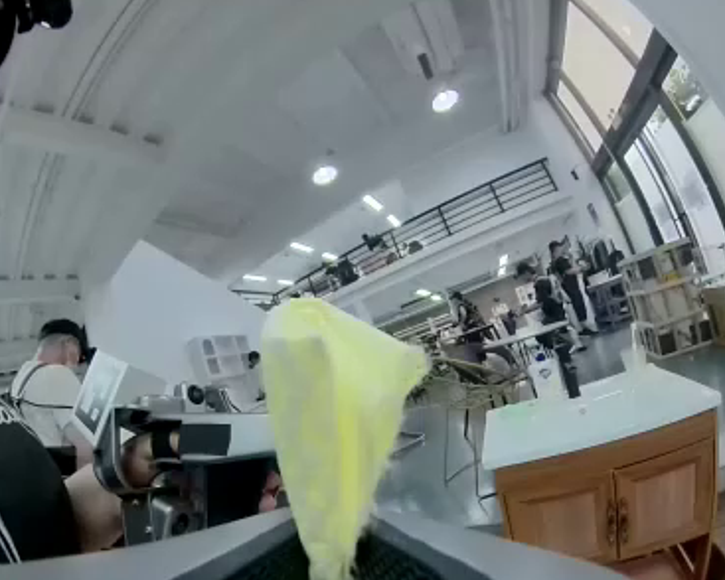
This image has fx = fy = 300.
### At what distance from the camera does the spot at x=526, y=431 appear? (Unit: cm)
71.2cm.

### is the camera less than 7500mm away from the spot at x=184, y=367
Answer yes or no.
Yes.

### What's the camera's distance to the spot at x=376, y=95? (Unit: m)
4.718m.

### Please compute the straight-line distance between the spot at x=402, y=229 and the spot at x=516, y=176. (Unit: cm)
271.8cm.

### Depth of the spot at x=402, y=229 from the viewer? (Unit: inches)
272.7in.

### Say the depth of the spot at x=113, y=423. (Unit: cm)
14.3cm.

